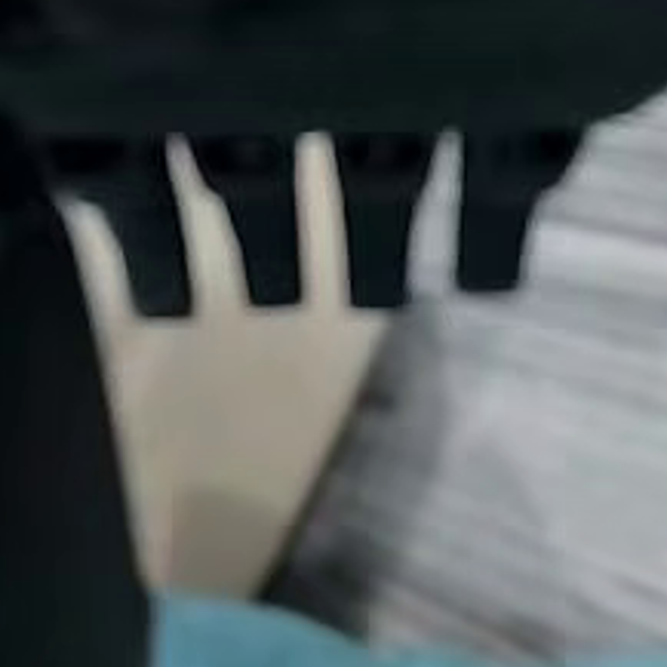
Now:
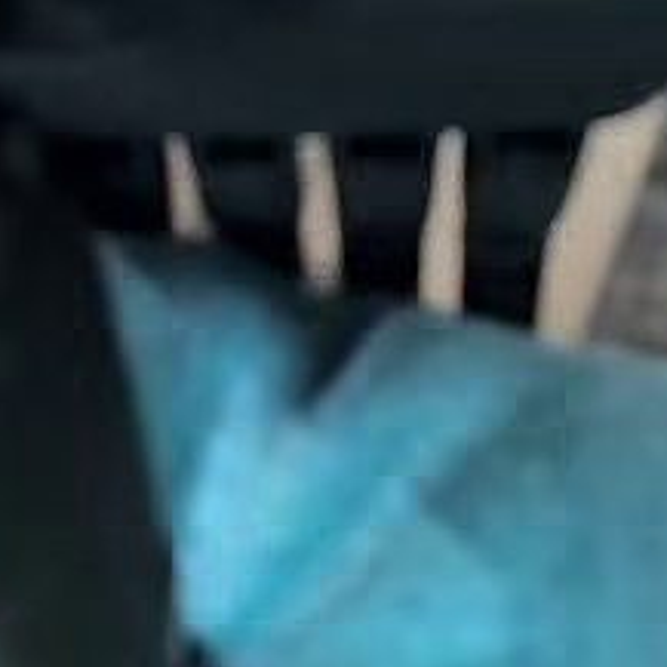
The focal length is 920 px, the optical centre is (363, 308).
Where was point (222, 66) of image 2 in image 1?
on the gripper
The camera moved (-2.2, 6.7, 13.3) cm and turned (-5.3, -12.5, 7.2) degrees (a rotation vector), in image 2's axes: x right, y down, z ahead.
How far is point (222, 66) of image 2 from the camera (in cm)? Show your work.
Match in image 1: it moves with the camera, so can't triangulate
Depth by eye ≈ 6.8 cm
